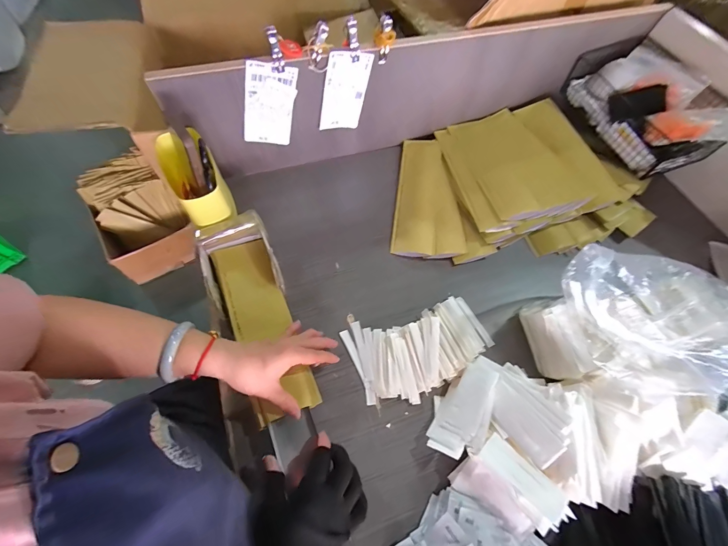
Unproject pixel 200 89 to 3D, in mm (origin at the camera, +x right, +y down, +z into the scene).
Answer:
(-240, -269, 454)

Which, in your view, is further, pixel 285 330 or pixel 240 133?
pixel 240 133

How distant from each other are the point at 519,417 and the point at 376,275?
0.941ft

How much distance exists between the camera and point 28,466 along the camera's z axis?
0.561 feet

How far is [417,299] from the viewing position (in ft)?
1.685

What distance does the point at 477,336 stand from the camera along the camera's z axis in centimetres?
49.1

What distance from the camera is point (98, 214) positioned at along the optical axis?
1069 mm

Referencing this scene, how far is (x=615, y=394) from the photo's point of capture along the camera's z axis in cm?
38.4

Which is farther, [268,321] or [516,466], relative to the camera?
[268,321]

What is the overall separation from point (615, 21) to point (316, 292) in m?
0.743

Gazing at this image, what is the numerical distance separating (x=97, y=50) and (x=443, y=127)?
0.810m

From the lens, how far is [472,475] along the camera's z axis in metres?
0.387

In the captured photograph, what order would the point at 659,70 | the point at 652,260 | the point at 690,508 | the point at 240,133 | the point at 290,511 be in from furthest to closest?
the point at 659,70, the point at 240,133, the point at 652,260, the point at 690,508, the point at 290,511

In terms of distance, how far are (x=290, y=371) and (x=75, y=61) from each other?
898mm

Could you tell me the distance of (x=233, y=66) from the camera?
0.447m

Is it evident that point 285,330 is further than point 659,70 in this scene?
No

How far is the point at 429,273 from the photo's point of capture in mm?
537

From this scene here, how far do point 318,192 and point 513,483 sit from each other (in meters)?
0.539

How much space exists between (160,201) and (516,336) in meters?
1.218

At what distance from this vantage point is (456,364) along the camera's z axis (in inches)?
17.60

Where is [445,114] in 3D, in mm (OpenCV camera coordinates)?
(168, -325, 634)

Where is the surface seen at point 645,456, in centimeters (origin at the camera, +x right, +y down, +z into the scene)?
(34.1, 22.3, 37.6)

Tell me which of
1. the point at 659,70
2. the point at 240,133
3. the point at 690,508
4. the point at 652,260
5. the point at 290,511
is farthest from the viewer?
the point at 659,70
